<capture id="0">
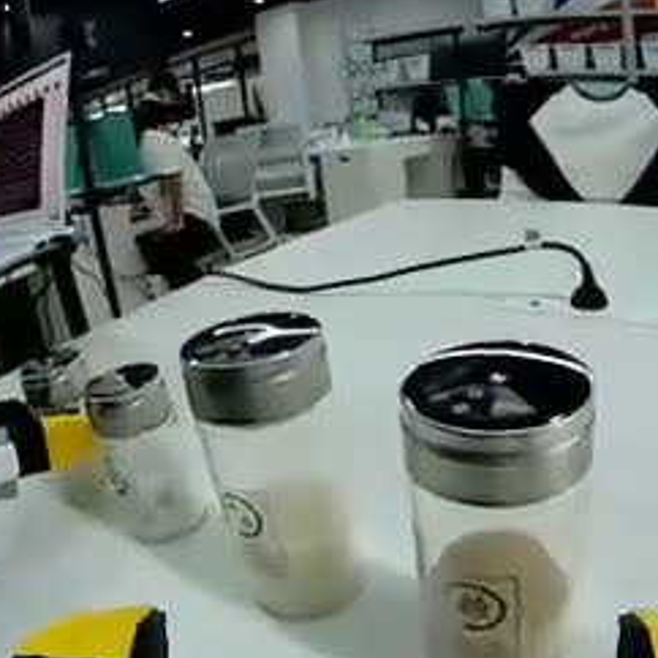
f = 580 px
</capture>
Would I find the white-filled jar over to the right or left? right
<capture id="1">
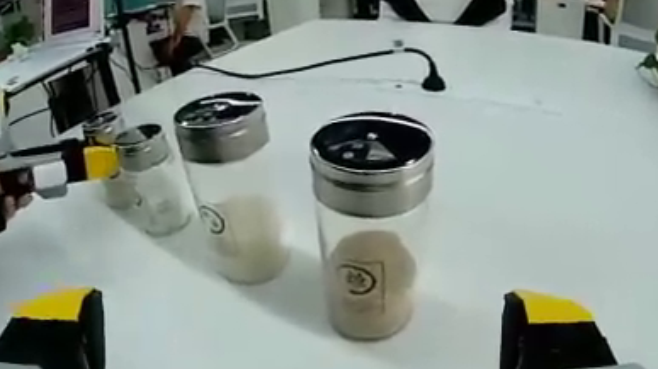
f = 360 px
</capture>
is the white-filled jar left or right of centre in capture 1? left
